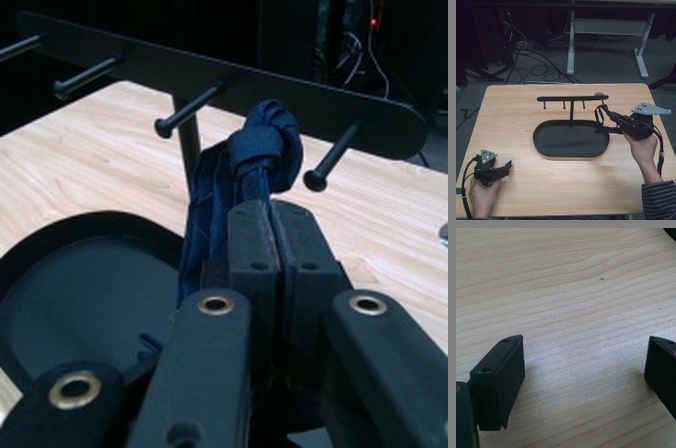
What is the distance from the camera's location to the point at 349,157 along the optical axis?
0.465 metres

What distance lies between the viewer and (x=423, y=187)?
0.416 metres

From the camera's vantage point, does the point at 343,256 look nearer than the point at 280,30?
Yes

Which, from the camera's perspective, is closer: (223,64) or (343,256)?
(223,64)

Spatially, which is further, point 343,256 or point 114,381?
point 343,256

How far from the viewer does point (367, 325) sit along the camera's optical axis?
0.216 feet

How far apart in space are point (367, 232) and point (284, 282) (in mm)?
314

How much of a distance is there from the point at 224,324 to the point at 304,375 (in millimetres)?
25

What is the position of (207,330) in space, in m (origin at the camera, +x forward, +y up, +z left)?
(0.066, -0.016, 0.003)

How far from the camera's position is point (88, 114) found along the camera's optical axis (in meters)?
0.604

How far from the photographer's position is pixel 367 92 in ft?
6.016

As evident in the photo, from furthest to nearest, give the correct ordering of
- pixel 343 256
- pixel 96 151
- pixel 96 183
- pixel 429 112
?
pixel 429 112 → pixel 96 151 → pixel 96 183 → pixel 343 256

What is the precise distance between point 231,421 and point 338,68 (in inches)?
75.72

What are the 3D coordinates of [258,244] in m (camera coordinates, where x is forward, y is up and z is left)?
(0.089, -0.004, -0.007)

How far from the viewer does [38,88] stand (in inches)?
42.06

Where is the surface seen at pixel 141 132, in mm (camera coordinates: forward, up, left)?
(551, 118, 104)

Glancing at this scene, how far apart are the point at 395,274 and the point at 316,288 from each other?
0.933 ft

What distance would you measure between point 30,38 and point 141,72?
8.2 cm

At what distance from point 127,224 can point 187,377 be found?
0.337 metres

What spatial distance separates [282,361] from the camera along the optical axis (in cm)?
8.4

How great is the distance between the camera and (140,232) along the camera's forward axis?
38.2 centimetres

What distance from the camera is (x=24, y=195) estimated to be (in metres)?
0.467

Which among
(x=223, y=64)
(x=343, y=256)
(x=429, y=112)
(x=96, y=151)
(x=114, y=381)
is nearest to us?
(x=114, y=381)
